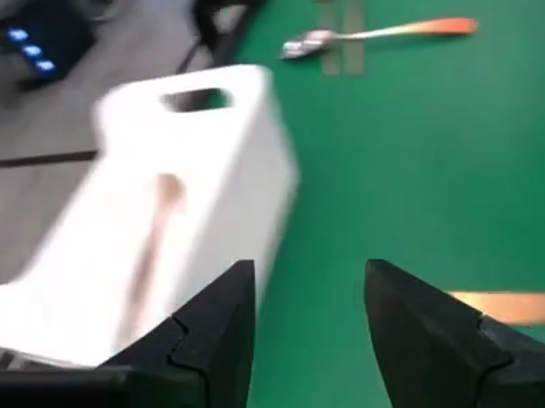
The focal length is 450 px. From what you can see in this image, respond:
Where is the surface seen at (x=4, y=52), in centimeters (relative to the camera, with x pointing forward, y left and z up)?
(313.2, 188.1, 106.8)

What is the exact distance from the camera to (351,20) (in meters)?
0.425

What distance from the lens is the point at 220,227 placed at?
9.07 inches

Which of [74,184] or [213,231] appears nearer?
[213,231]

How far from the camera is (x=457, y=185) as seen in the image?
0.880 feet

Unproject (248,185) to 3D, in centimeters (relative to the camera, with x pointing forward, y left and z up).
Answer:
(25.7, 1.3, 1.0)

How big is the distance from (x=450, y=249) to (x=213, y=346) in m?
0.208

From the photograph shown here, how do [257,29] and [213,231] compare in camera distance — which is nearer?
[213,231]

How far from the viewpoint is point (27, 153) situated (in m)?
2.607

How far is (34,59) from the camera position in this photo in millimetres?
3019

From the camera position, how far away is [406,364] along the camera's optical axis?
0.083 m

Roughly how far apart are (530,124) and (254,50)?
282mm

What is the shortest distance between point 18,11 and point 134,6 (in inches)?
34.65

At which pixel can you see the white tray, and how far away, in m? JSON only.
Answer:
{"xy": [147, 219], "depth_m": 0.342}

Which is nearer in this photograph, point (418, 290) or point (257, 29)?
point (418, 290)

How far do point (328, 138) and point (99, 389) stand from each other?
1.034 ft

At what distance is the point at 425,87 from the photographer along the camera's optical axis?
1.089ft

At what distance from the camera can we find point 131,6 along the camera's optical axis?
3480mm
